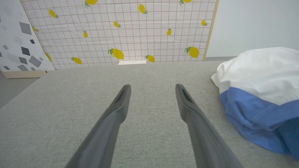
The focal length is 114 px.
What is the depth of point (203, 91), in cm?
25.5
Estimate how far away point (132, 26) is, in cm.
77.7
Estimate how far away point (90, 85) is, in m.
0.296
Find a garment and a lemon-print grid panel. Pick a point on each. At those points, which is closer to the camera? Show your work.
Garment: pixel (259, 77), depth: about 17.9 cm
Lemon-print grid panel: pixel (131, 32), depth: about 80.2 cm
Comparison: 17.9 < 80.2
Answer: garment
